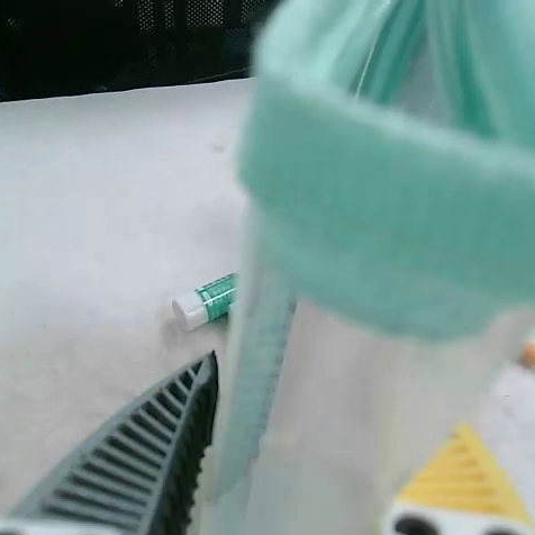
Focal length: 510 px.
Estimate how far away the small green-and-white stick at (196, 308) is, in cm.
28.3
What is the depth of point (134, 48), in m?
0.573
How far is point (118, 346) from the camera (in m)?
0.275
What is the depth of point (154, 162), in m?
0.390
